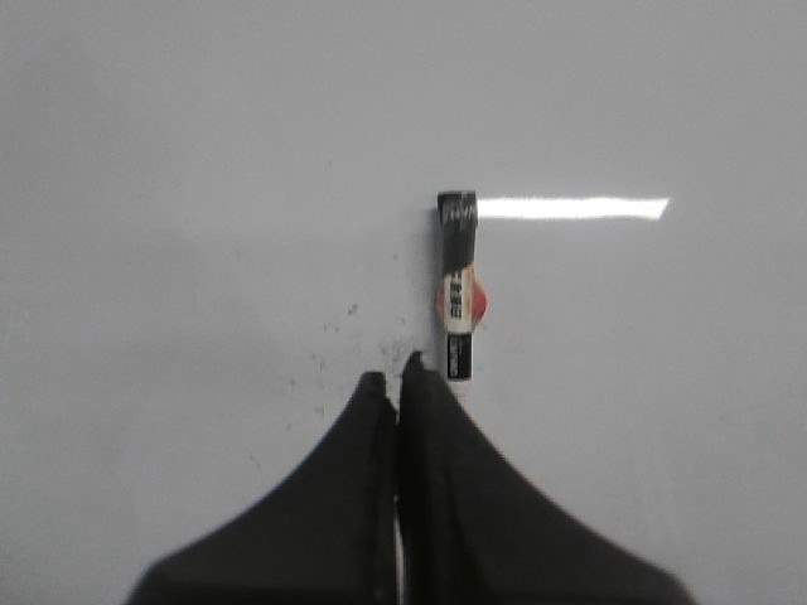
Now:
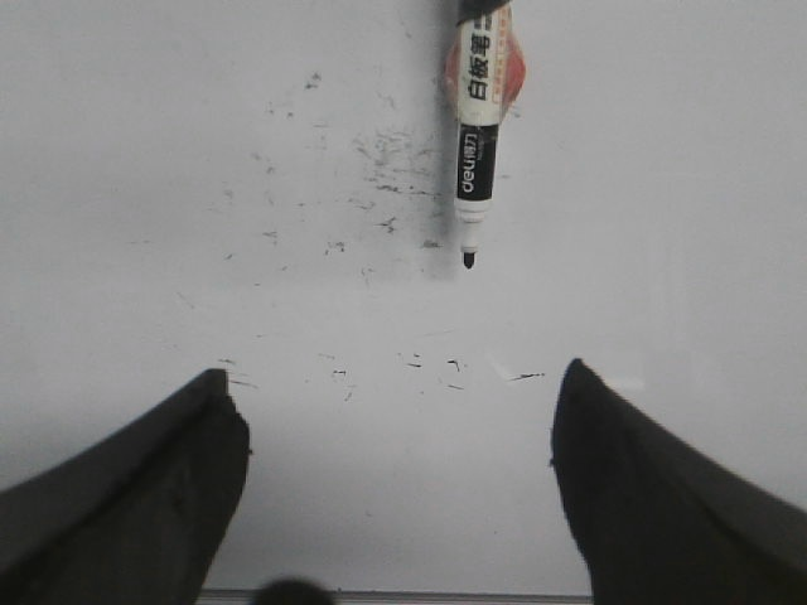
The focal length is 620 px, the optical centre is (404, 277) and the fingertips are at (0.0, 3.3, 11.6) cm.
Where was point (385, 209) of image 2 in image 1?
[399, 389]
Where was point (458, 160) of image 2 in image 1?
[446, 355]
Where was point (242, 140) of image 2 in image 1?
[306, 347]
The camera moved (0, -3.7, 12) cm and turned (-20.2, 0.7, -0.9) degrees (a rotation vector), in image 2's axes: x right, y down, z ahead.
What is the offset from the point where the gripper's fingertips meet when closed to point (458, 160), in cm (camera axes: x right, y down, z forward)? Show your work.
Match in image 1: (446, 355)
Lens distortion: small
Without the rotation = (446, 355) rotated by (20.2, -0.7, 0.9) degrees = (440, 134)
Shift in y = 134 - 160 = -26 px
Pixels from centre = 134 - 277 = -143 px
Depth = (focal length * move down - pixels from centre * move ahead) / shift = (620 * (-3.7) - (-143) * 12) / (-26) = (-2294 - (-1716)) / (-26) = -578 / (-26) = 22.2 cm
Right of the camera = (x - centre x) * depth / focal length = (458 - 404) * 22.2 / 620 = 1.9 cm
Down from the camera = (y - centre y) * depth / focal length = (160 - 277) * 22.2 / 620 = -4.2 cm
From the fingertips = (right, down, depth) - fingertips = (1.9, -4.2, 22.2) - (0.0, 3.3, 11.6) = (1.9, -7.5, 10.6) cm
Would the fingertips close on that exact spot? no
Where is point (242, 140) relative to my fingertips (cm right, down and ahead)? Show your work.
Match in image 1: (306, 347)
Lens distortion: small
Without the rotation = (306, 347) rotated by (20.2, -0.7, 0.9) degrees = (296, 123)
Shift in x = 296 - 242 = 54 px
Pixels from centre = 296 - 404 = -108 px
Depth = (focal length * move right - pixels from centre * move ahead) / shift = (620 * 0 - (-108) * 12) / 54 = (0 - (-1296)) / 54 = 1296 / 54 = 24.0 cm
Right of the camera = (x - centre x) * depth / focal length = (242 - 404) * 24.0 / 620 = -6.3 cm
Down from the camera = (y - centre y) * depth / focal length = (140 - 277) * 24.0 / 620 = -5.3 cm
From the fingertips = (right, down, depth) - fingertips = (-6.3, -5.3, 24.0) - (0.0, 3.3, 11.6) = (-6.3, -8.6, 12.4) cm
Would the fingertips close on that exact spot? no
